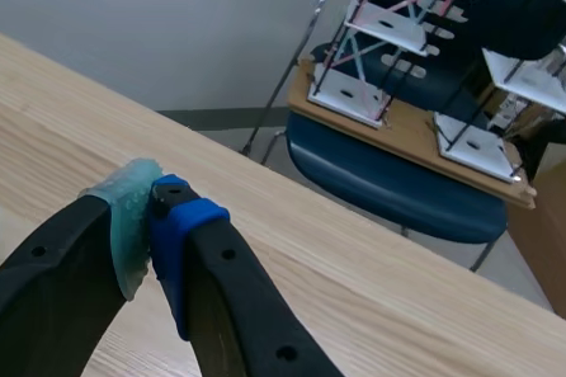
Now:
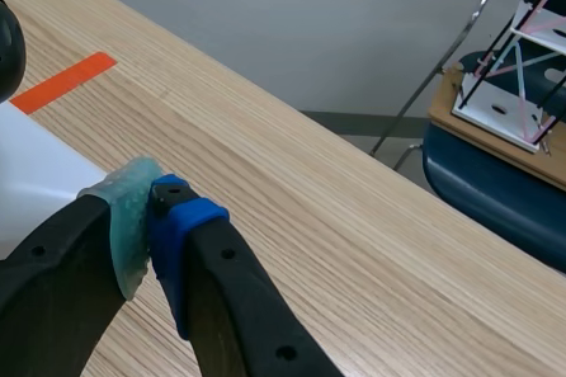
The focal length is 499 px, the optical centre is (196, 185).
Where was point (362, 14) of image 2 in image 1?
[220, 16]
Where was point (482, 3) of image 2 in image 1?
[322, 0]
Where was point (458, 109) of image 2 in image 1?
[313, 96]
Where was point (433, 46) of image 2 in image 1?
[287, 41]
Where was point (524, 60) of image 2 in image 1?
[360, 49]
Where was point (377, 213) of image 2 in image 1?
[234, 195]
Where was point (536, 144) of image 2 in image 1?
[379, 120]
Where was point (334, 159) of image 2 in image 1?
[192, 151]
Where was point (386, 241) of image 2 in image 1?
[243, 218]
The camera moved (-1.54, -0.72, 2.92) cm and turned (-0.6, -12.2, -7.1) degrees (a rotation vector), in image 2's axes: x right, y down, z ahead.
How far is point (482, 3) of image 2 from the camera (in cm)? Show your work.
Same point in image 1: (322, 0)
Lens distortion: too large to triangulate
Depth by eye ≈ 87.8 cm
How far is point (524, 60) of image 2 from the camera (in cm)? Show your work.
Same point in image 1: (360, 49)
Lens distortion: too large to triangulate
Depth by eye ≈ 89.9 cm
